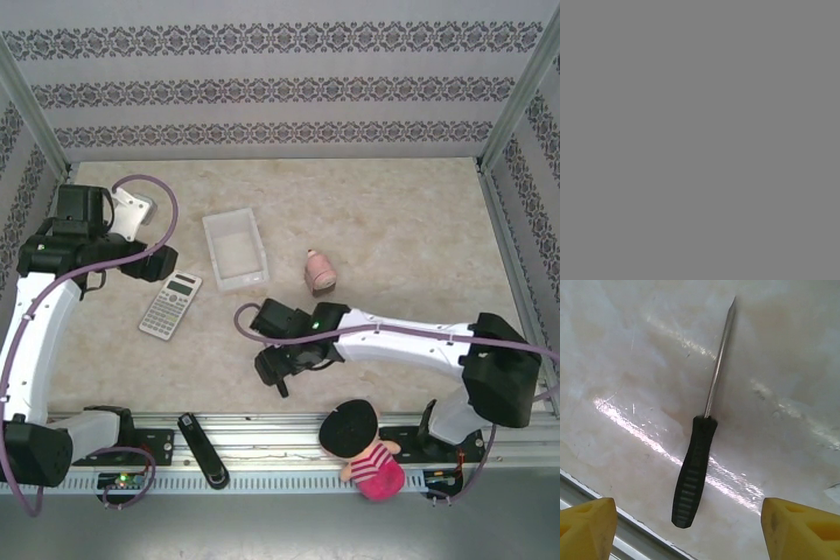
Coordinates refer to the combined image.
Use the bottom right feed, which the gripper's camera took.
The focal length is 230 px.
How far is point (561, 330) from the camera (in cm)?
15.4
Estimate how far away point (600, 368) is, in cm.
15.5
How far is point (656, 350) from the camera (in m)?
0.146
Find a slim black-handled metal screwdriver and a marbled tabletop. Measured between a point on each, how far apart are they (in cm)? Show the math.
Slim black-handled metal screwdriver: pixel (694, 469), depth ≈ 14.6 cm
Marbled tabletop: pixel (589, 350), depth ≈ 15.4 cm
Difference across the image ≈ 10.6 cm
Depth difference = 15.4 - 14.6 = 0.8 cm
Distance = sqrt(difference across the image^2 + depth difference^2) = sqrt(10.6^2 + 0.8^2) = 10.6 cm
